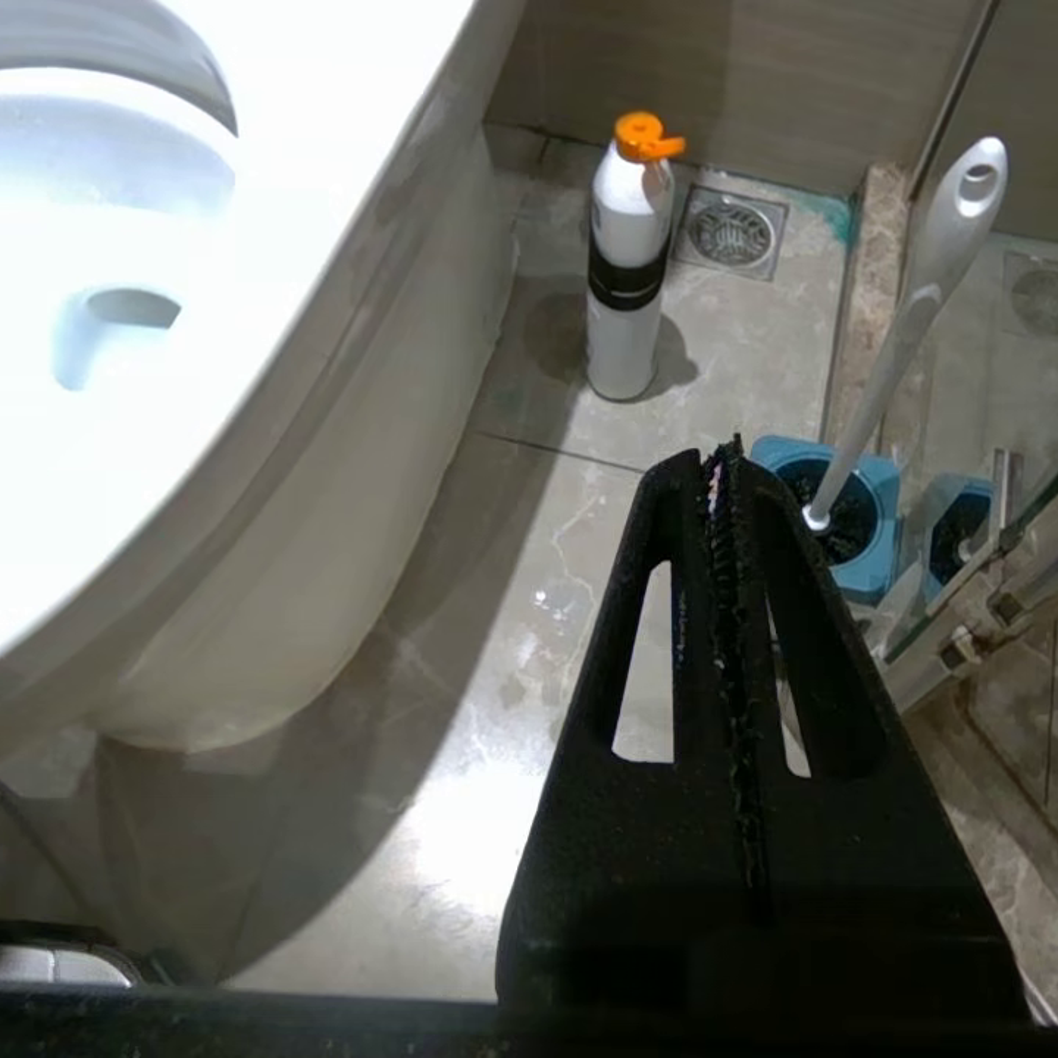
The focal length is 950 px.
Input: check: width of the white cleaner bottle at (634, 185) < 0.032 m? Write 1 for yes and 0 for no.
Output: 0
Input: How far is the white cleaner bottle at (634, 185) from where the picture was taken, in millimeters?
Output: 618 mm.
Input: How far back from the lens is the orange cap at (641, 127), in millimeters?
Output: 604 mm.
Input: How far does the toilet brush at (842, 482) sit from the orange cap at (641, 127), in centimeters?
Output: 26.1 cm.
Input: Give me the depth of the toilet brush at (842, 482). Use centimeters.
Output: 55.7 cm.
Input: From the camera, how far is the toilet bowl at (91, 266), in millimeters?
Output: 567 mm.
